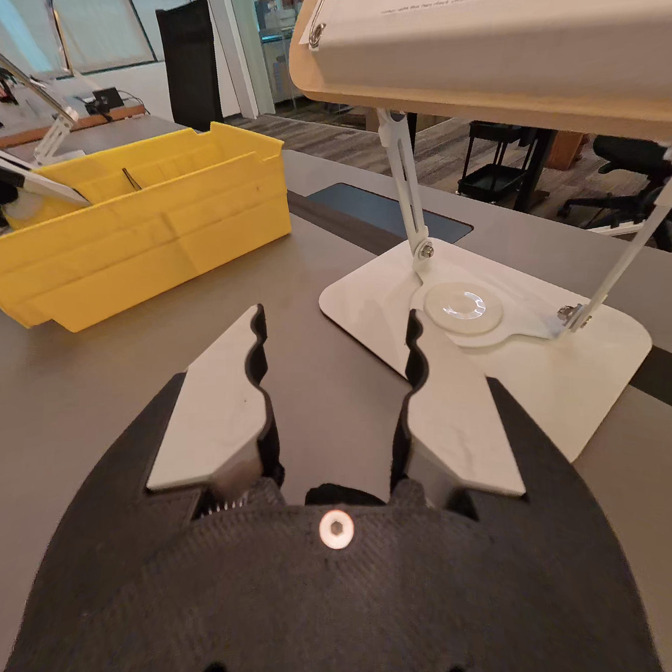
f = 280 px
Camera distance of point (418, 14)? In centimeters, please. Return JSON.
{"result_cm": 10.9}

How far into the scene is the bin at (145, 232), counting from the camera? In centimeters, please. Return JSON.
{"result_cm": 27.5}

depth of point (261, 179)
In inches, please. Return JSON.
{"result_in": 12.2}

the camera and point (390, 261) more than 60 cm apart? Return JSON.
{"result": false}

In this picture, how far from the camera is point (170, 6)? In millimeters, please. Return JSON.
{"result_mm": 3482}

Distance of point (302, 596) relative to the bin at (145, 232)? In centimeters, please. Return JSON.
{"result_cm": 32.6}

